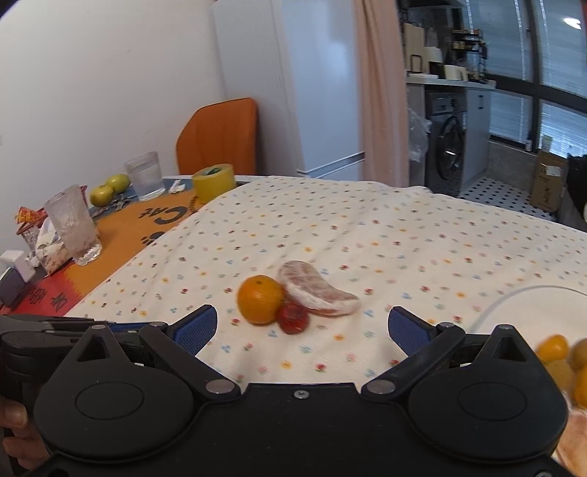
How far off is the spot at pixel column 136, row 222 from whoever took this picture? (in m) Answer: 0.46
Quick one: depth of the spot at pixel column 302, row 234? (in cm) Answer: 33
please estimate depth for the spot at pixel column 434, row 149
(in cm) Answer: 138
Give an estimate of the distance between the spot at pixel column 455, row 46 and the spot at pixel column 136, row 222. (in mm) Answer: 2760
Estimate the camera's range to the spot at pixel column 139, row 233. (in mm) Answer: 413
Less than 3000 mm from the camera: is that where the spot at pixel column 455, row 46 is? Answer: yes
